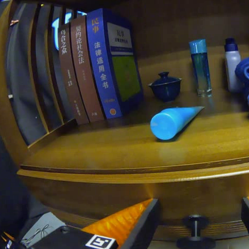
Can you tell how far the tall blue bottle at pixel (201, 66) is from the camera in centimetres? Just the number.
32.9
Looking at this photo, what's the depth of the blue tube at pixel (173, 121) in centimetres? Just the number.
17.7
Give me the direct distance from the small dark lidded cup at pixel (165, 86) to the point at (210, 168). Answer in centimetres. Just the number.
27.4
Let me check the distance from the blue tube at pixel (173, 121) to the point at (227, 61). Answer in centimetres. Just the number.
25.1
distance camera the point at (210, 168)
Answer in centimetres. Just the number.
11.5
